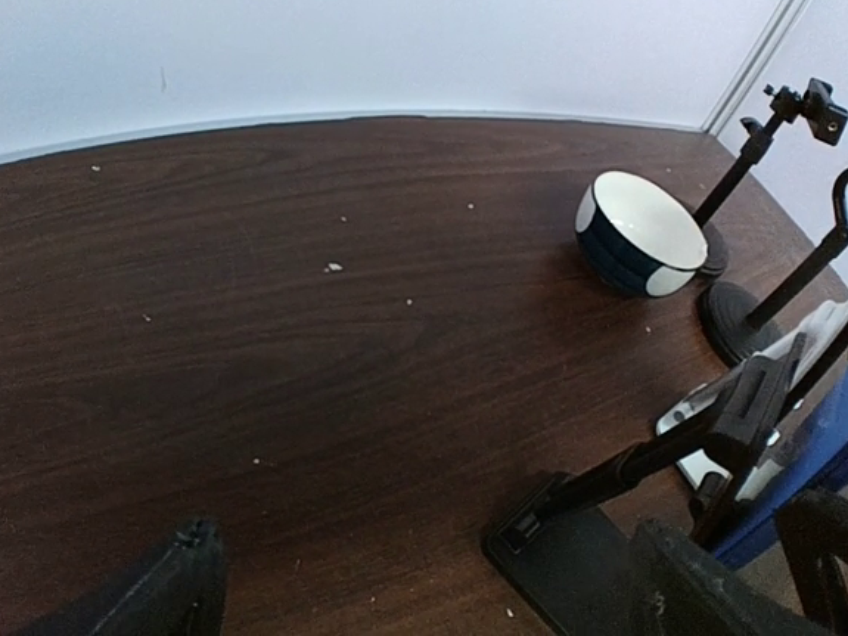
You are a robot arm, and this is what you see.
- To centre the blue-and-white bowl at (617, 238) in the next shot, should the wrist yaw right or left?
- right
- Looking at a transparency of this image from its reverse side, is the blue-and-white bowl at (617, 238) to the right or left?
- left
